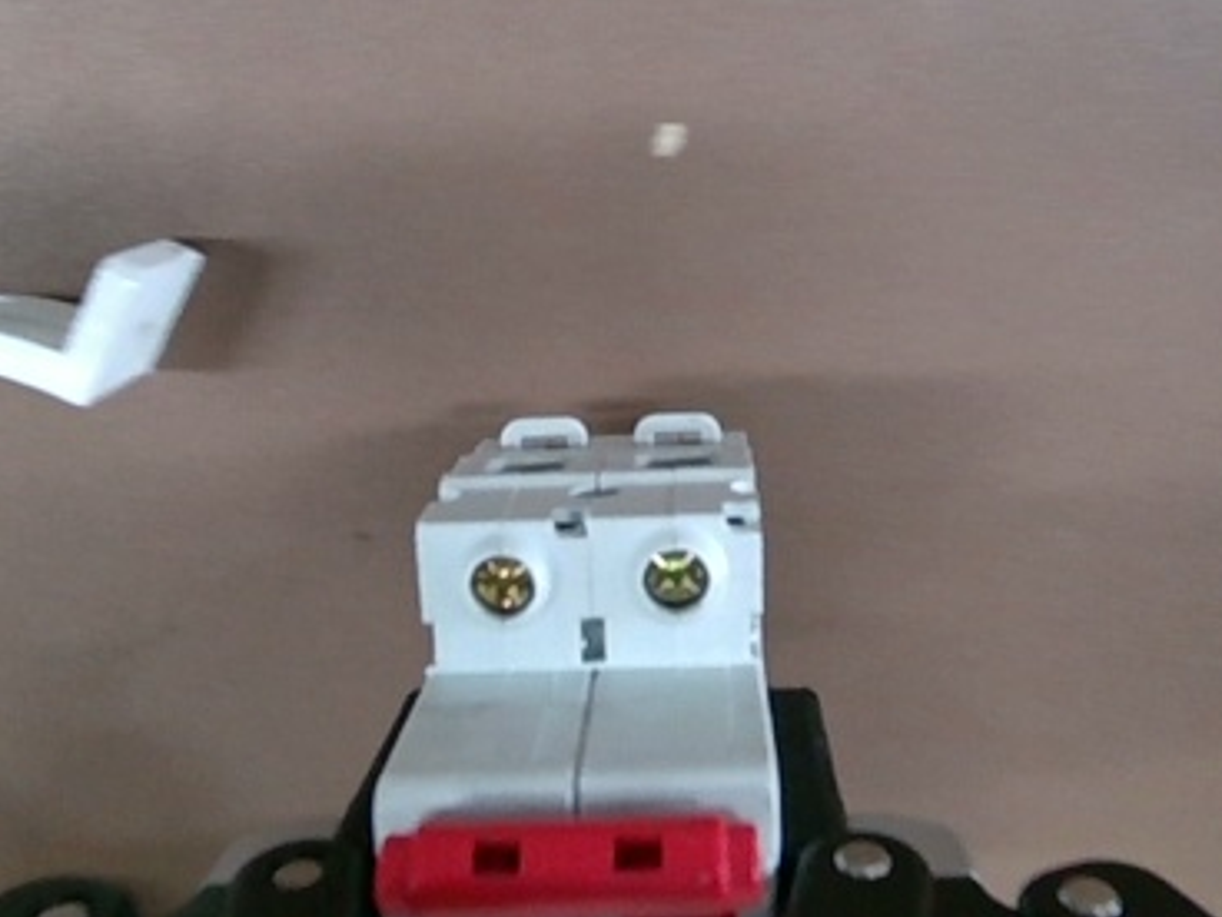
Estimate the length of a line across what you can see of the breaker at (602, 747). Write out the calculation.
Physical span ≈ 3.7 cm
Edges: (386, 747), (775, 747)
Span in the image = 775 - 386 = 389 px
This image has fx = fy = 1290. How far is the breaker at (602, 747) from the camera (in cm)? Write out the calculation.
Distance = focal length * physical span / span in the image = 1290 * 3.7 / 389 = 12.3 cm
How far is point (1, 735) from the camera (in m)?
0.204
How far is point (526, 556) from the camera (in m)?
0.133
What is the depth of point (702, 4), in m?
0.182
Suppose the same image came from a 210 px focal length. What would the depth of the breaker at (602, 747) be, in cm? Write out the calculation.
Distance = focal length * physical span / span in the image = 210 * 3.7 / 389 = 2.0 cm
